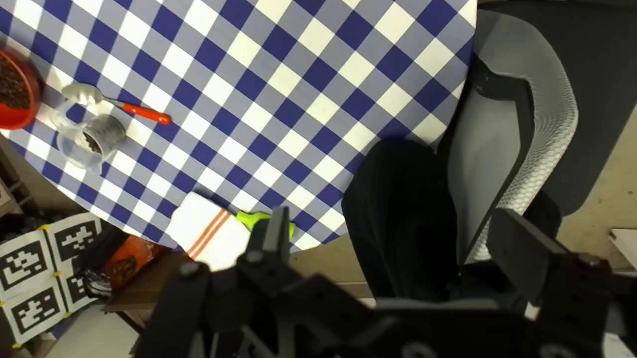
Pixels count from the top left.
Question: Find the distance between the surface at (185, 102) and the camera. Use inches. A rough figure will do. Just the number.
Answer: 26

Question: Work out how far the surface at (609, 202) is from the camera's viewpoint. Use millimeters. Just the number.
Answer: 1504

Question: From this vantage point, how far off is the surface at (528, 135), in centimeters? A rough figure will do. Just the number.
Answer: 31

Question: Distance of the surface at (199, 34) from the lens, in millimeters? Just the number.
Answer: 589

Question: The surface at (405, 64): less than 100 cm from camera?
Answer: yes

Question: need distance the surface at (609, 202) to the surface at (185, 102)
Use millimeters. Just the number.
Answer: 1686

